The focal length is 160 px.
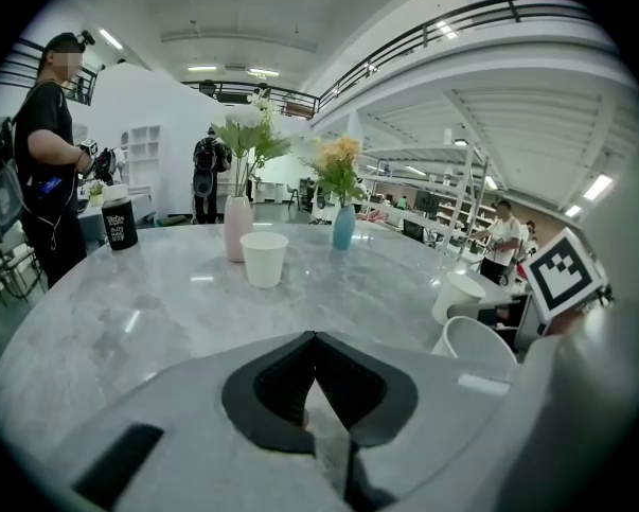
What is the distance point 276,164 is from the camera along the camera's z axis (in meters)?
4.314

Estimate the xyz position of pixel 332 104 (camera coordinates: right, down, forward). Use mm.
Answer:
(308, -3442, 2800)

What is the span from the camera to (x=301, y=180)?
15.649 ft

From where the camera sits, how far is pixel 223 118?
0.206m

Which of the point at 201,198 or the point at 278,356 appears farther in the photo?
the point at 201,198

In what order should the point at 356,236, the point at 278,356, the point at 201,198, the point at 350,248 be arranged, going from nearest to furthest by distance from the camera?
the point at 278,356
the point at 350,248
the point at 356,236
the point at 201,198

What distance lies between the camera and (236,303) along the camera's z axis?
0.206 meters

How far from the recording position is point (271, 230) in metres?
0.510

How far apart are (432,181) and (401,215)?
71.7 cm

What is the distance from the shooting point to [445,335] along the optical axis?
92mm

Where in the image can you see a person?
(42, 157)

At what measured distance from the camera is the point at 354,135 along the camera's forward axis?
249.2 cm

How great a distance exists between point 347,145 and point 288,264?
30.6 centimetres

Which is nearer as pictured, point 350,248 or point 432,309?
point 432,309

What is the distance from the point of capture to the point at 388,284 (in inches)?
12.41

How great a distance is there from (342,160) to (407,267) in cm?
32.5

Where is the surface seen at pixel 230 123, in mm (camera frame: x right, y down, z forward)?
(-152, -228, 204)

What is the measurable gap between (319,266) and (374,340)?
7.60 inches
